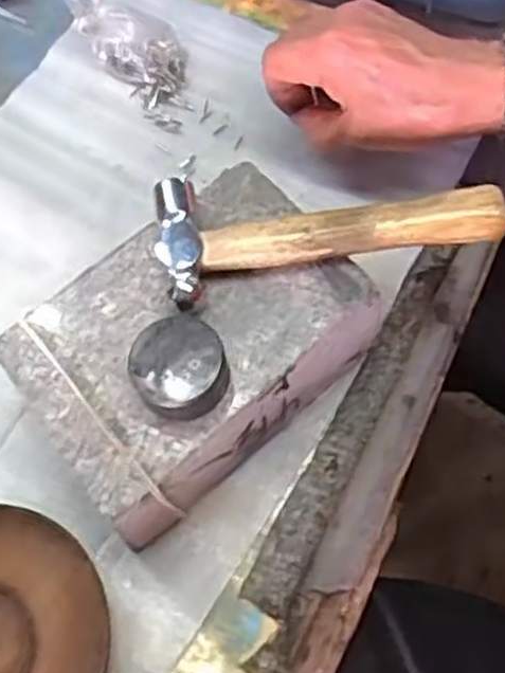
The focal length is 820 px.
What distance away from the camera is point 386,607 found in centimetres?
43.3

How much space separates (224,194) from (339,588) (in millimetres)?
186

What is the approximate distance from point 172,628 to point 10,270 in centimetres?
20.1

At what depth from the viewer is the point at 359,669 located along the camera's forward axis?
430 millimetres

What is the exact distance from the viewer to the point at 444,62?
377 millimetres

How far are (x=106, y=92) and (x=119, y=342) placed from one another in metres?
0.208

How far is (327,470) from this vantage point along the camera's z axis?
380mm

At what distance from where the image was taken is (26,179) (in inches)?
18.26

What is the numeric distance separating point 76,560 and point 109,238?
0.168 metres

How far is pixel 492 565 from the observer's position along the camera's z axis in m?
0.912

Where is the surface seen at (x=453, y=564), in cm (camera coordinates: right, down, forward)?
(21.6, 24.1, 91.3)

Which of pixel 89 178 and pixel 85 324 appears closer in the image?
pixel 85 324

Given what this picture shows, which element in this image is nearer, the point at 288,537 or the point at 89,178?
the point at 288,537

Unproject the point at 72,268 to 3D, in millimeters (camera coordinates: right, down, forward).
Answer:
(-96, -38, 441)

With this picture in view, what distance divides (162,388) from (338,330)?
0.081 meters

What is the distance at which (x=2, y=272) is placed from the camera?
0.442 m

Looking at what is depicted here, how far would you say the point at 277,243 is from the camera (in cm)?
35.5

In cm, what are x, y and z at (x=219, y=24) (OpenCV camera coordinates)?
(-2.2, -20.3, 51.7)

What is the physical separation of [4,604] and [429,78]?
0.996 feet

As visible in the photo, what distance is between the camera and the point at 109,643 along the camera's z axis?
36.4 centimetres
